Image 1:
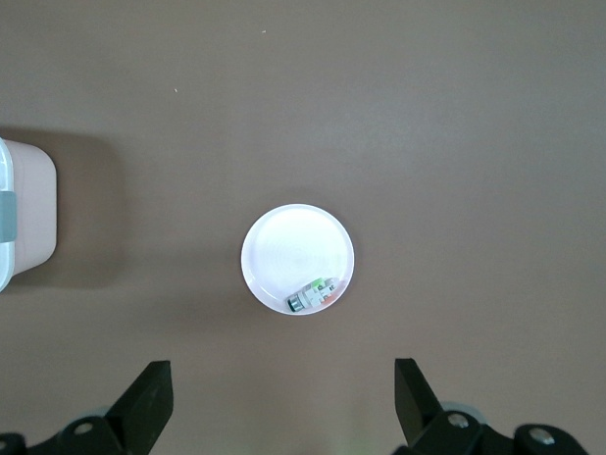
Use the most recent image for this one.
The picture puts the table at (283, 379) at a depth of 66.2 centimetres.
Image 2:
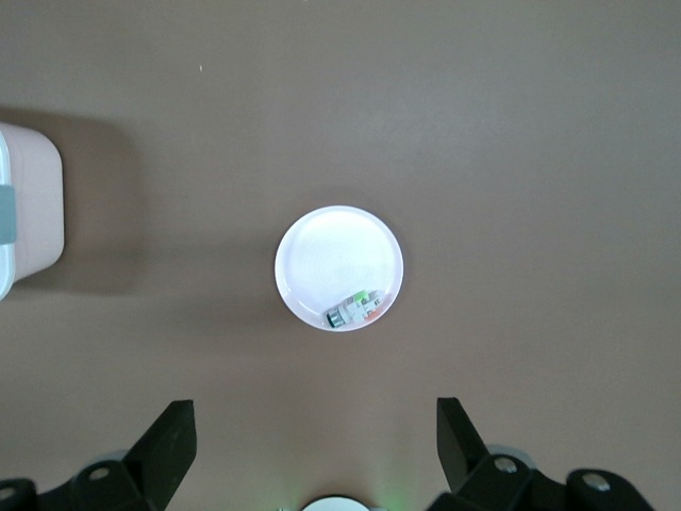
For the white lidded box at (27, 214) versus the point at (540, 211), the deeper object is the point at (540, 211).
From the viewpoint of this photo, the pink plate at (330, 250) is 60.3 centimetres away.
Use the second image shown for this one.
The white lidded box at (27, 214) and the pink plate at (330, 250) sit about 38.2 centimetres from each other.
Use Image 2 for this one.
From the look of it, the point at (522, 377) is 64.4 centimetres from the camera.
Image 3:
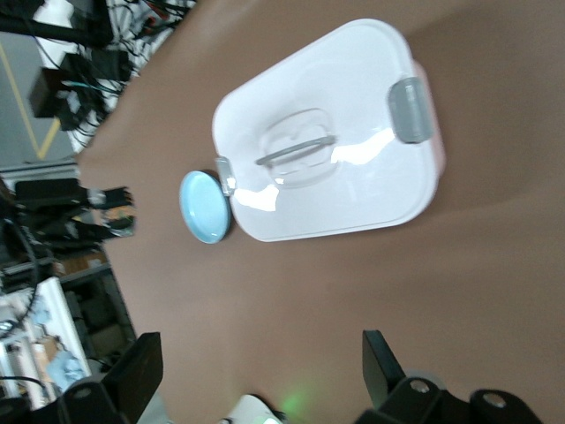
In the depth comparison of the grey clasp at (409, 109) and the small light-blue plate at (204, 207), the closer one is the grey clasp.
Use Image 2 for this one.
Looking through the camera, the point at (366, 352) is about 63.6 centimetres away.
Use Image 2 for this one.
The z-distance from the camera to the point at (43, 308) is 62.2 centimetres.
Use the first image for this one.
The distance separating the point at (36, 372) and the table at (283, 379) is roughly 43.5 centimetres.
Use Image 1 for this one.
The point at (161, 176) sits 62.4 centimetres from the camera.
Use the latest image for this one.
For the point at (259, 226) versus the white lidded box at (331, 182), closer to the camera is the white lidded box at (331, 182).
